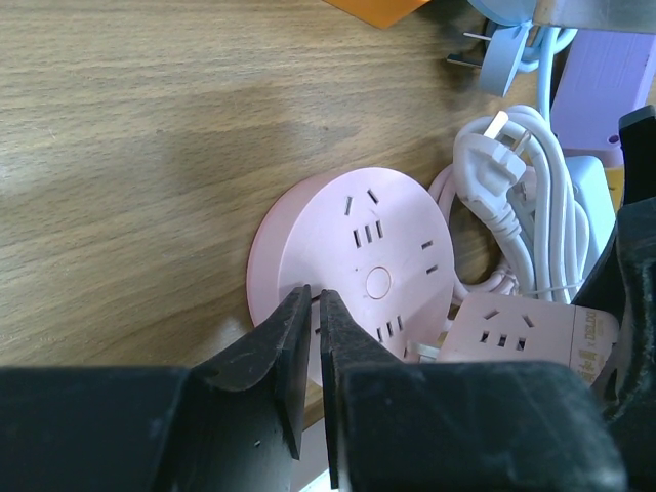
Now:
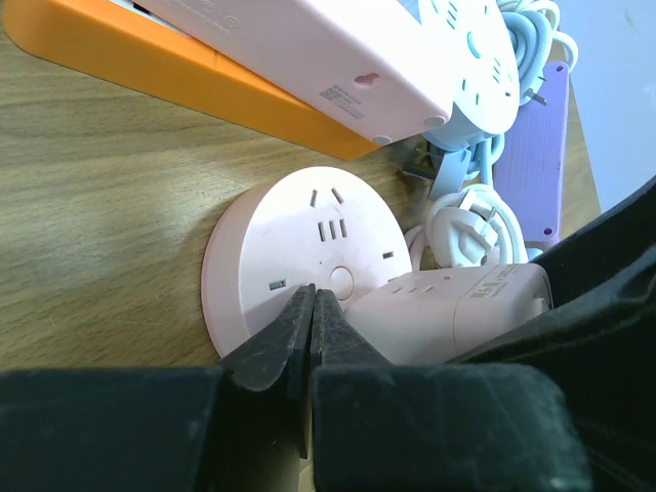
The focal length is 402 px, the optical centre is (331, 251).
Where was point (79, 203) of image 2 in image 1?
[83, 24]
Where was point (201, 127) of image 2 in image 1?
out of view
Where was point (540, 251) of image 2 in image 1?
[600, 163]
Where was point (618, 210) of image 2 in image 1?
moved
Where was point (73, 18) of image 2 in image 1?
out of view
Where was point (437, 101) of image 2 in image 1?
out of view
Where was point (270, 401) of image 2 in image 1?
on the gripper
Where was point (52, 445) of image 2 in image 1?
on the gripper
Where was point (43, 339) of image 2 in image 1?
[48, 150]
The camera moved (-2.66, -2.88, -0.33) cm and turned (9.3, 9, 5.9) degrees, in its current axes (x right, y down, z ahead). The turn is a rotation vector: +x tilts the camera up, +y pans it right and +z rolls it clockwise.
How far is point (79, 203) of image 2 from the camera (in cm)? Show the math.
In image 1: (83, 24)
Lens distortion: small
With the camera's turn undone = (83, 24) rotated by (-9.3, -9, -5.9) degrees = (-12, 113)
Shift in x = -12 - 79 = -91 px
Pixels from centre = -12 - 331 = -343 px
Depth = (focal length * move right - pixels from centre * move ahead) / shift = (402 * (-2.66) - (-343) * (-0.33)) / (-91) = (-1069.32 - 113.19) / (-91) = -1182.51 / (-91) = 13.0 cm
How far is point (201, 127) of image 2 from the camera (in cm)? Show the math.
In image 1: out of view, so can't triangulate
Estimated depth ~ 16.4 cm
